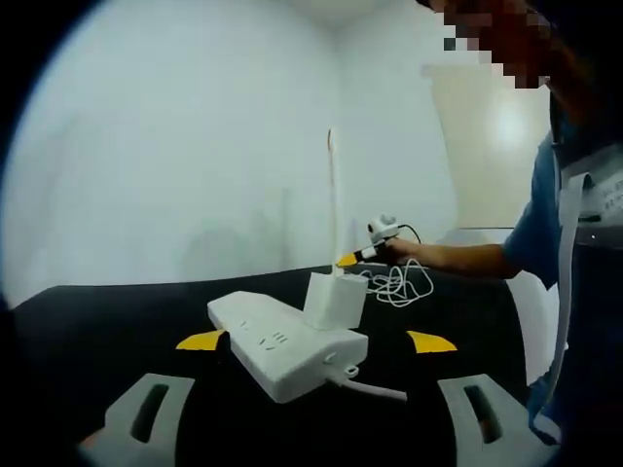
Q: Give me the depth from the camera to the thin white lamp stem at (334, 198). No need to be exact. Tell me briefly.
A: Looks like 55 cm.
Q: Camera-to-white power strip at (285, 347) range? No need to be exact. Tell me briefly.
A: I'd estimate 15 cm.
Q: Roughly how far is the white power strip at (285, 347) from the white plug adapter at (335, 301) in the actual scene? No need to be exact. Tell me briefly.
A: Roughly 7 cm.
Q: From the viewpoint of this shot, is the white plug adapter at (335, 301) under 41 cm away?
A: Yep
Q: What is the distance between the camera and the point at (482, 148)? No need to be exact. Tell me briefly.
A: Roughly 51 cm.
